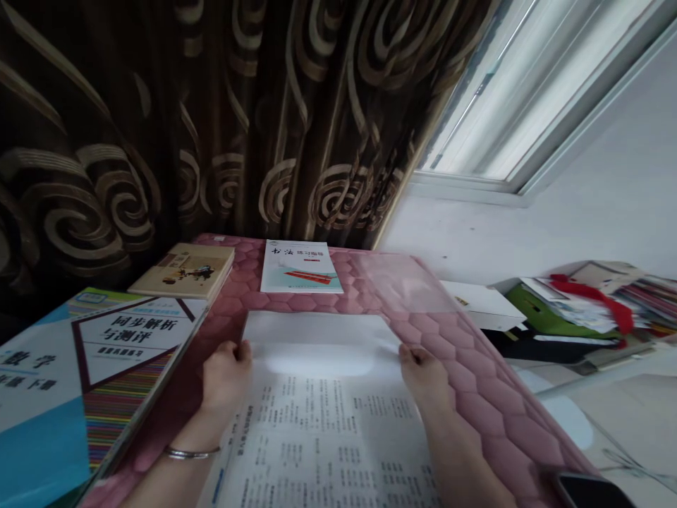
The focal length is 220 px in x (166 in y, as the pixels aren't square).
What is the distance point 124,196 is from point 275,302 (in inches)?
16.00

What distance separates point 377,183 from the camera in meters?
0.682

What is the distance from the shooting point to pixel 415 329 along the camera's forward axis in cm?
53.0

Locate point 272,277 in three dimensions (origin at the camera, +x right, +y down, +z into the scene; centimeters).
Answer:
(-18.1, 8.6, 57.5)

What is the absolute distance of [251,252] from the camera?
2.207 ft

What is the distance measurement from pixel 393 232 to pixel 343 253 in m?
0.369

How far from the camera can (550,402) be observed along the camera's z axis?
1275 mm

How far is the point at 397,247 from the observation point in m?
1.095

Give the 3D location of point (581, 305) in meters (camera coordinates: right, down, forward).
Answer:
(1.084, 0.312, 1.247)

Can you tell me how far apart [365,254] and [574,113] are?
82.2 cm

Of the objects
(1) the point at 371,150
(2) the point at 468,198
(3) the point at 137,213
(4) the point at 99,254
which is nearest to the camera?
(4) the point at 99,254

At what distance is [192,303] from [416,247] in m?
0.984

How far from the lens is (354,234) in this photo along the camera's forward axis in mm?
839

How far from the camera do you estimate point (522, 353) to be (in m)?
1.431

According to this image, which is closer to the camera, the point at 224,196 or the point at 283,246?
the point at 224,196

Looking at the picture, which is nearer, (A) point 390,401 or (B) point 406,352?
(A) point 390,401

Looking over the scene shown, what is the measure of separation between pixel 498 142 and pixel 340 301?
1.133 m

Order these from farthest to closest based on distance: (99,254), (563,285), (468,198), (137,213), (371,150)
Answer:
(563,285)
(468,198)
(371,150)
(137,213)
(99,254)

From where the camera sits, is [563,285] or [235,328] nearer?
[235,328]

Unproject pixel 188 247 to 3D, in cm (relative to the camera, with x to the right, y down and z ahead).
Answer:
(-38.0, -2.1, 50.3)

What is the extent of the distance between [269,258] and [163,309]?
350mm

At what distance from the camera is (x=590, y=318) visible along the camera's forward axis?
122.3cm

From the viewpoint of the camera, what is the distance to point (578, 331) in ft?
4.022
